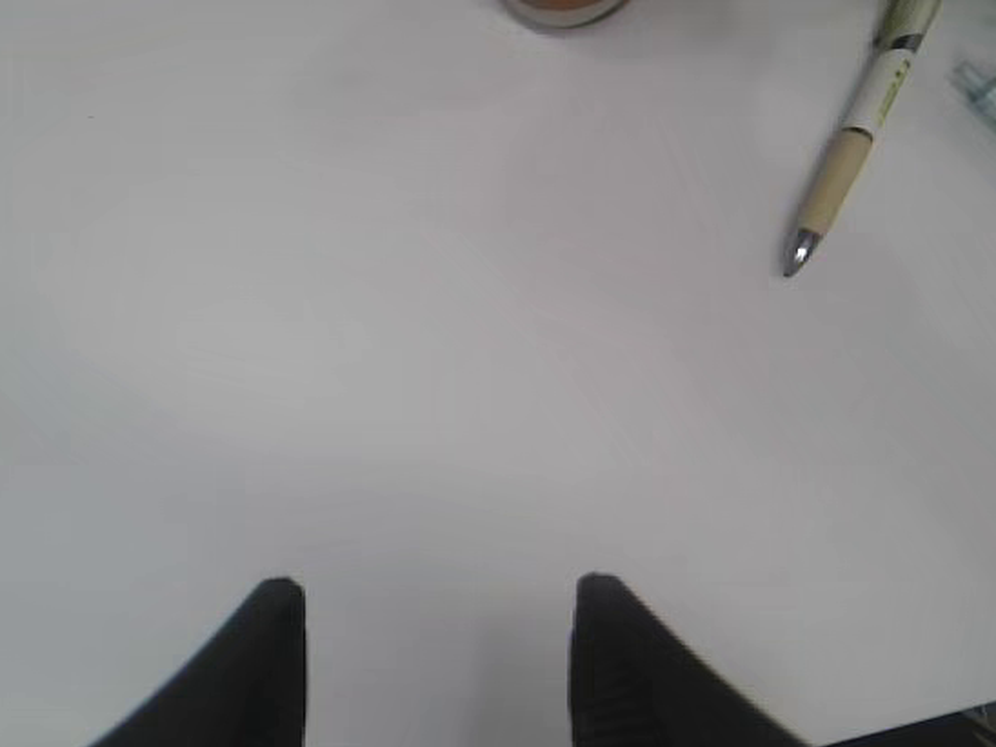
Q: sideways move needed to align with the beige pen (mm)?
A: 128 mm right
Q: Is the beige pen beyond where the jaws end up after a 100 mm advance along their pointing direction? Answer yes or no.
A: yes
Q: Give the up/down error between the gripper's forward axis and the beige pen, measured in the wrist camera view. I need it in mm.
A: 19 mm up
